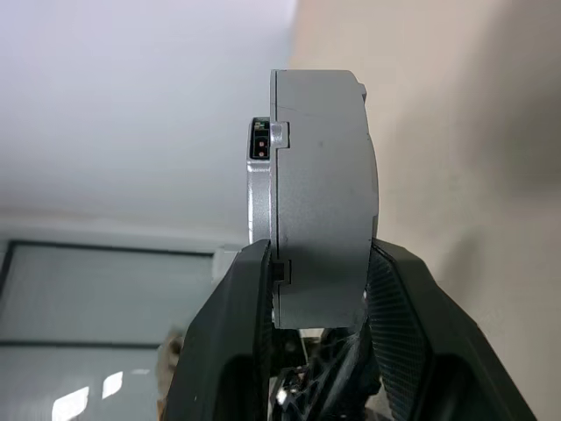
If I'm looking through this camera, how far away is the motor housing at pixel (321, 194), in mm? I'd say 90 millimeters.
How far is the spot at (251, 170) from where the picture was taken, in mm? Roughly 101 millimeters.
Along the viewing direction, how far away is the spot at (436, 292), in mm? I'd say 69 millimeters.
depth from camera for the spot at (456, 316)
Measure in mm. Around 65 millimeters.
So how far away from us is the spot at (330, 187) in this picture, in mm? Roughly 91 millimeters from the viewpoint.
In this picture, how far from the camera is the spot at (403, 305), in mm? Roughly 69 millimeters.
